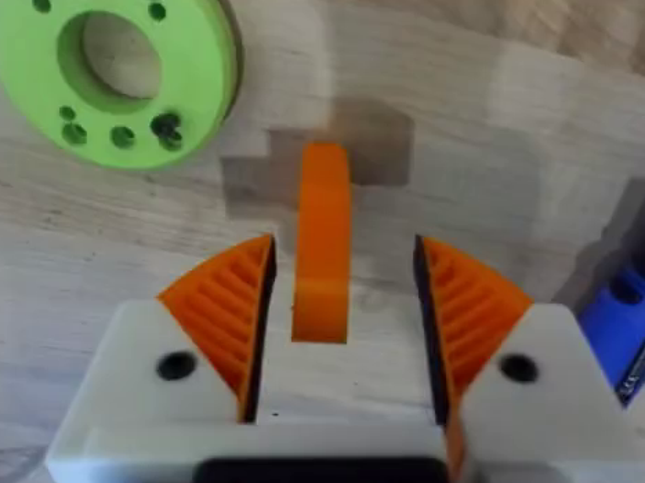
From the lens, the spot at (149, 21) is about 182 mm away.
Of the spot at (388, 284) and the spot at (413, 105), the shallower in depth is the spot at (413, 105).
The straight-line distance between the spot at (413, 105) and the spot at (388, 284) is 100 mm.
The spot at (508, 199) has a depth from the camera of 244 mm.
